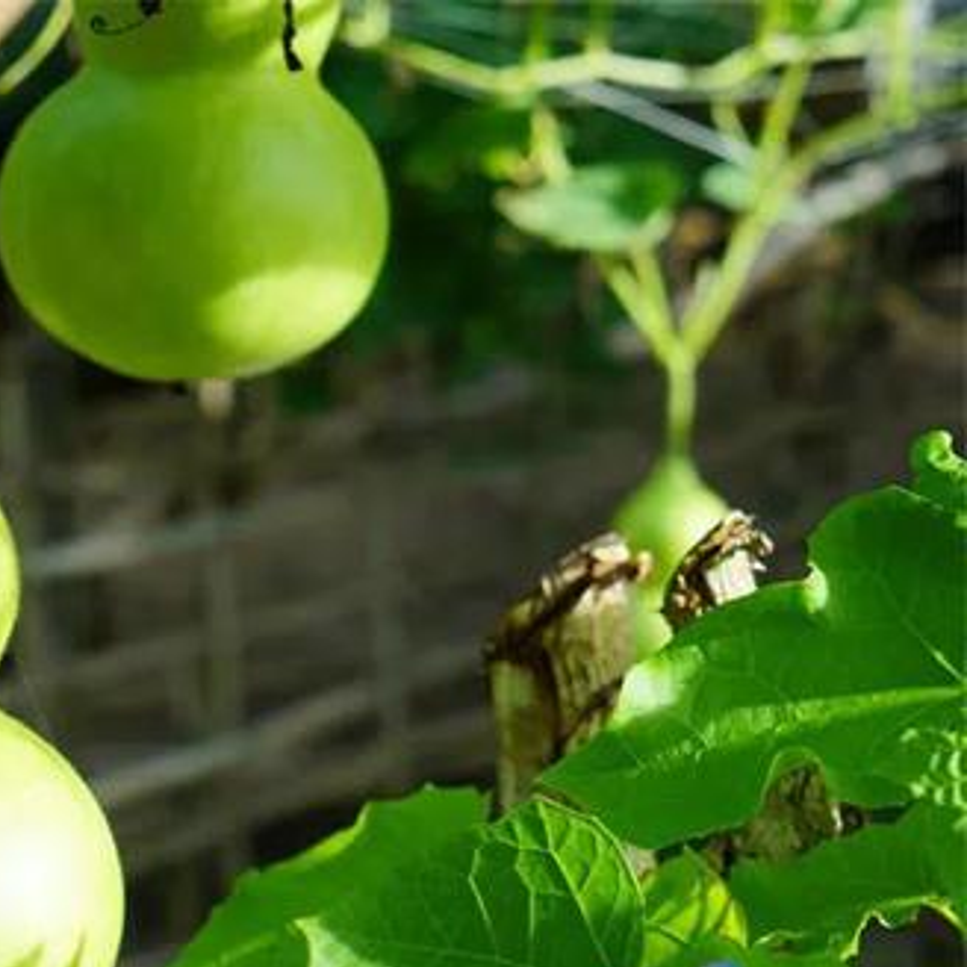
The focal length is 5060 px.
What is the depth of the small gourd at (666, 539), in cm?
197.8
